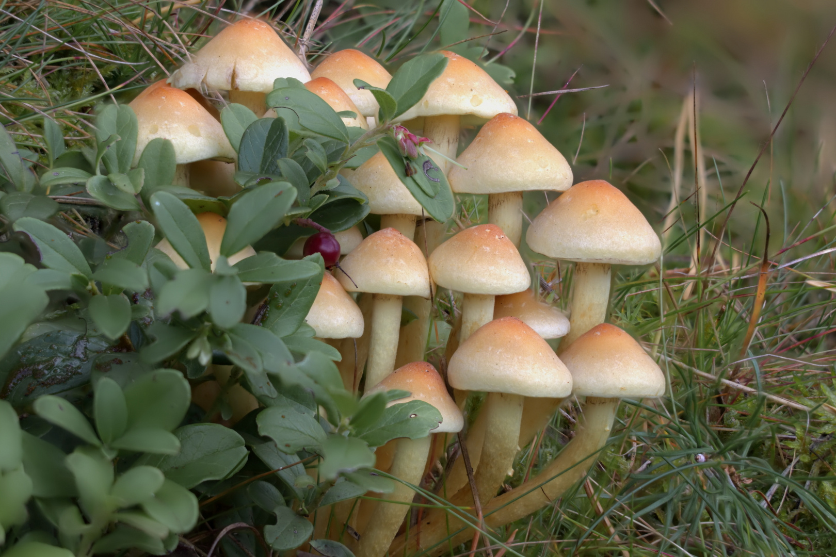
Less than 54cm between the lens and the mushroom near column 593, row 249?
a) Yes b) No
a)

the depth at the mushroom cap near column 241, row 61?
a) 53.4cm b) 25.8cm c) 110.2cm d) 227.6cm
b)

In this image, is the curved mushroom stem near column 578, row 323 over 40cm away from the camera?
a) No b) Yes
a)

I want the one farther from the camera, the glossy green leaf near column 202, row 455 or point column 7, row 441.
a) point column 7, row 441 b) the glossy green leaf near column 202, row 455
b)

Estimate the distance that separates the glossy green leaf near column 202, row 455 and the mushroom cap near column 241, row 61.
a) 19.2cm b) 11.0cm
b)

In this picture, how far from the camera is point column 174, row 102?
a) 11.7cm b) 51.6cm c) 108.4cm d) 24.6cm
d)

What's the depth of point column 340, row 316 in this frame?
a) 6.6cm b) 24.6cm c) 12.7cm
b)

